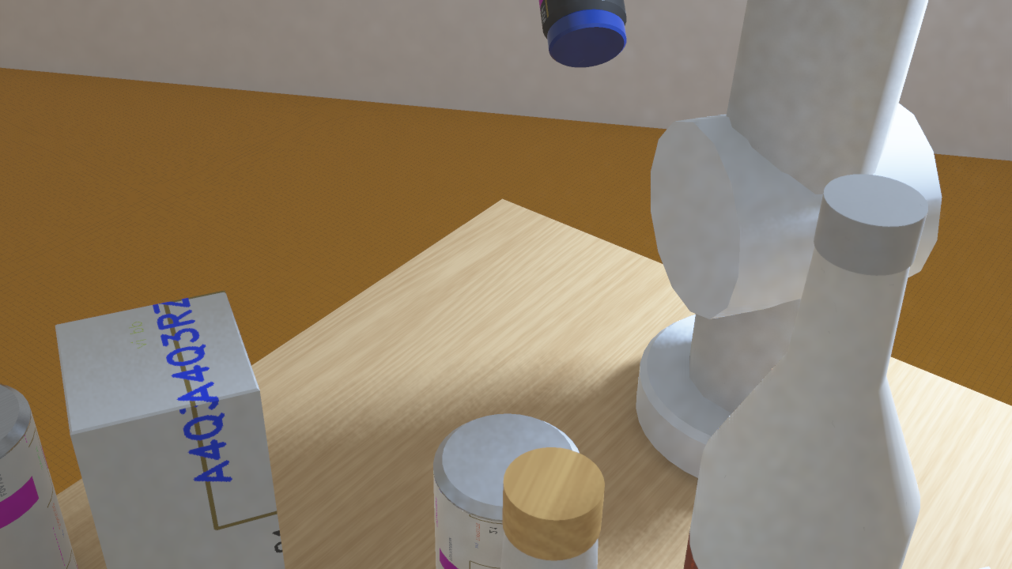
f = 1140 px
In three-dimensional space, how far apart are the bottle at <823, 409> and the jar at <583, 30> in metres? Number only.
0.504
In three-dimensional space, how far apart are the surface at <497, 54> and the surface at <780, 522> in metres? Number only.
2.262
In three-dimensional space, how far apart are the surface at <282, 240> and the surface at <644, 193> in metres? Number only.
0.742
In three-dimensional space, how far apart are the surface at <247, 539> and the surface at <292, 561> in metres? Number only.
0.156
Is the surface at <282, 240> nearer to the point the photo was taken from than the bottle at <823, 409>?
no
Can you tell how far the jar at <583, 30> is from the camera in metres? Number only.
0.813
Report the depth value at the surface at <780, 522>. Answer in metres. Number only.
0.373
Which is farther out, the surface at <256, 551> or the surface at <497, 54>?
surface at <497, 54>
